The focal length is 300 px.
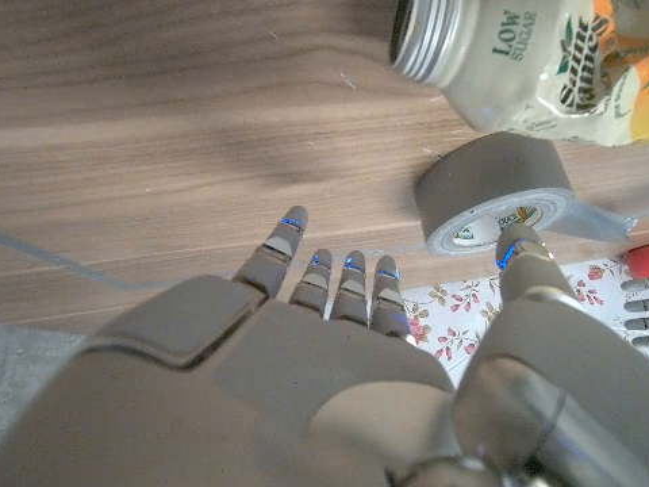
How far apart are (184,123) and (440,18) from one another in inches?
5.97

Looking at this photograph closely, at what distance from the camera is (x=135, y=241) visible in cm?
32.1

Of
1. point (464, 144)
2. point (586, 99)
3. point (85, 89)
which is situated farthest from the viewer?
point (464, 144)

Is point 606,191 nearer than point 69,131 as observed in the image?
No

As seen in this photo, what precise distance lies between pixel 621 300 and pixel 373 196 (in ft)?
2.352

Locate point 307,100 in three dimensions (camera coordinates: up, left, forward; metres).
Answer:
(0.078, 0.008, 0.185)

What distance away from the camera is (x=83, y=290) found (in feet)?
1.399

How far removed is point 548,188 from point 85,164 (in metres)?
0.315

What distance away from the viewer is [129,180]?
23.8 centimetres

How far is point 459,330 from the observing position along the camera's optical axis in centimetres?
62.5

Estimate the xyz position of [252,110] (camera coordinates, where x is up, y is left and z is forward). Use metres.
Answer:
(0.073, 0.041, 0.190)

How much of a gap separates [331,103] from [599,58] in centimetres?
13.4

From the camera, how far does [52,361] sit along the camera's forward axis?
577 mm

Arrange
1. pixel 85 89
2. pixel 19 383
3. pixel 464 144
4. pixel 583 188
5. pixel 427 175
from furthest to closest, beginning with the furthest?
pixel 19 383 → pixel 583 188 → pixel 427 175 → pixel 464 144 → pixel 85 89

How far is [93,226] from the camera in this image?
0.291m

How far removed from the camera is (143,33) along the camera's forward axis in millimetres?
150

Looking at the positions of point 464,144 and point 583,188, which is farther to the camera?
point 583,188

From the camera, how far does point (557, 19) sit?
0.342 ft

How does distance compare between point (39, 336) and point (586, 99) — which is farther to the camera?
point (39, 336)

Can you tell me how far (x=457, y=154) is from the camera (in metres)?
0.233

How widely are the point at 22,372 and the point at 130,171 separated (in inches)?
19.65

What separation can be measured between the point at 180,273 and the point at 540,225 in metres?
0.413

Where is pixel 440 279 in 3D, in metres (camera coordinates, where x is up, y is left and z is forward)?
(-0.071, -0.251, 0.613)
